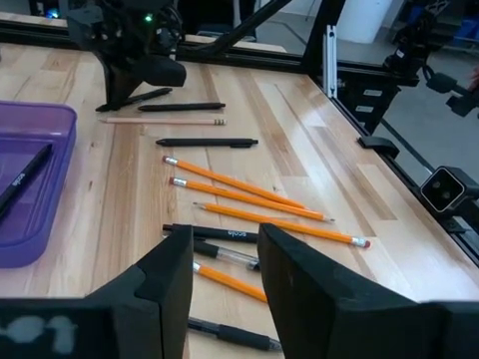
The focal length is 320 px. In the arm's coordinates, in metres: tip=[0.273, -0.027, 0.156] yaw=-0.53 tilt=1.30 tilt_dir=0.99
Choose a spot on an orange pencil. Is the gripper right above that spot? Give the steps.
Orange pencil: at (360, 242)
Where the gripper would land: below the image
Error right in the image ≈ 0.182 m
Error up in the image ≈ 0.160 m
Image right, in the arm's axes = (cos(yaw), sin(yaw)) = (cos(-0.53), sin(-0.53)) = (0.863, -0.506)
Image up, in the arm's axes = (-sin(yaw), cos(yaw)) = (0.506, 0.863)
Move = error right × image right + error up × image up = 0.182 × (0.863, -0.506) + 0.160 × (0.506, 0.863) = (0.238, 0.046) m
New position = tip + move = (0.273, -0.027) + (0.238, 0.046) = (0.511, 0.019) m
Distance to move = √(0.238² + 0.046²) = 0.242 m
Lined up (within 0.02 m)? 0.242 ≥ 0.02, so no
